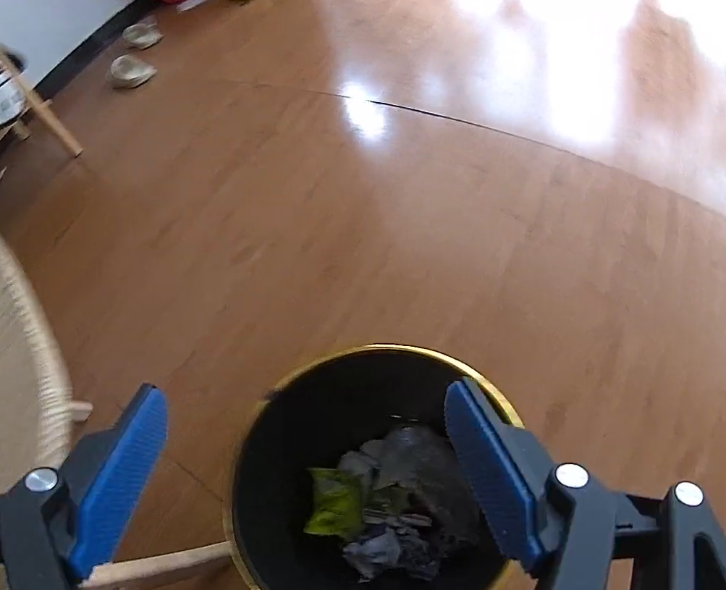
Tell me whether the spot at (394, 40) is closer to the camera than the spot at (298, 5). Answer yes or no.
yes

Guess how far the spot at (134, 100) is from the lens. Tell me briefly.
1210 millimetres, roughly.

Determine whether the spot at (292, 300) is located at a distance greater than 500 millimetres from the camera. Answer yes or no.
yes

